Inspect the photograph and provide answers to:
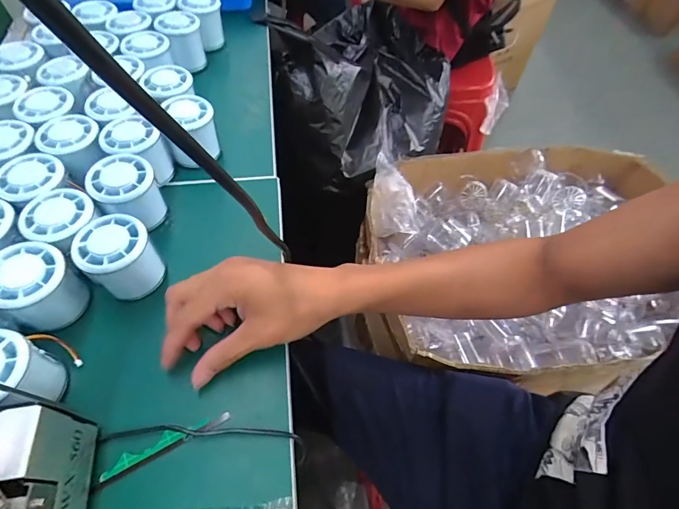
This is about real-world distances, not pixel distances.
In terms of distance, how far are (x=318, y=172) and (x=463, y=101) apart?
1.822 ft

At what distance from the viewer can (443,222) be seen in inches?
28.98

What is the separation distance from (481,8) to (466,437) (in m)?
0.899

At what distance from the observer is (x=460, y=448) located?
0.464m

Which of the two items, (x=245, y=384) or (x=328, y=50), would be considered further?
(x=328, y=50)

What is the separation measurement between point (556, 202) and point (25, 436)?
80.9 cm

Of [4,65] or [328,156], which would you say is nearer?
[4,65]

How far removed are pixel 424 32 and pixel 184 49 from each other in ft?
1.868

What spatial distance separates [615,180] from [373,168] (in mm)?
555

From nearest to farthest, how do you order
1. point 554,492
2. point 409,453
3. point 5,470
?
point 5,470, point 554,492, point 409,453

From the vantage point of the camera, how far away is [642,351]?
64.0cm

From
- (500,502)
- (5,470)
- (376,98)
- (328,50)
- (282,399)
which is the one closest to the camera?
(5,470)

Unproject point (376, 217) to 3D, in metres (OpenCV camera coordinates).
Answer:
(0.066, -0.067, 0.690)

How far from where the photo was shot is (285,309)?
29.5 cm

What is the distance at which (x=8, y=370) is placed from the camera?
262 millimetres

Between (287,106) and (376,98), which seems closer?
(287,106)

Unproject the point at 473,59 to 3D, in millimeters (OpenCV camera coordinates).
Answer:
(356, -519, 1028)

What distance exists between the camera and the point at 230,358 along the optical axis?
300 mm

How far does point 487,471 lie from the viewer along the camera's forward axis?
0.438 m

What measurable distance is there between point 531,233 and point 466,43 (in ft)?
1.802

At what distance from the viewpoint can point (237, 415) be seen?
302mm

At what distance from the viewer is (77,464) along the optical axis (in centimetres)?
25.7

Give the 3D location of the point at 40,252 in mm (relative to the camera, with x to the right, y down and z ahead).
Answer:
(-238, -2, 307)
